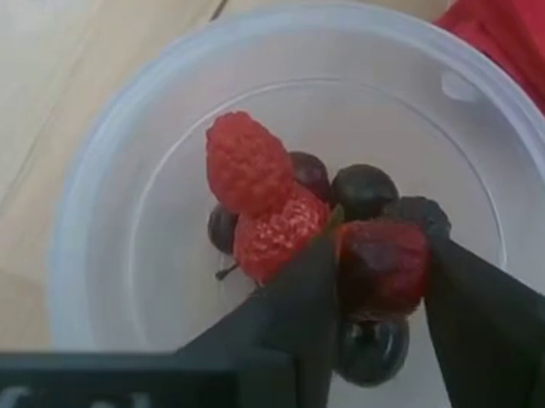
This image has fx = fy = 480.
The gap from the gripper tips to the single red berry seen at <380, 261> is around 1.6 cm.
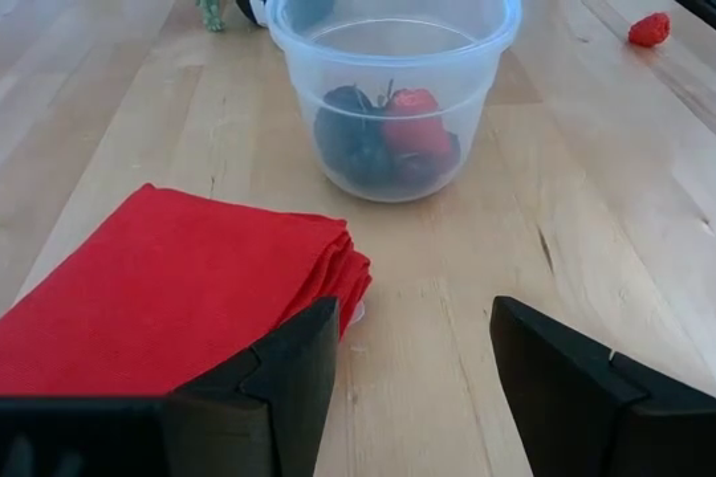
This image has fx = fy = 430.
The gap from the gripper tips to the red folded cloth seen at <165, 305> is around 9.1 cm.
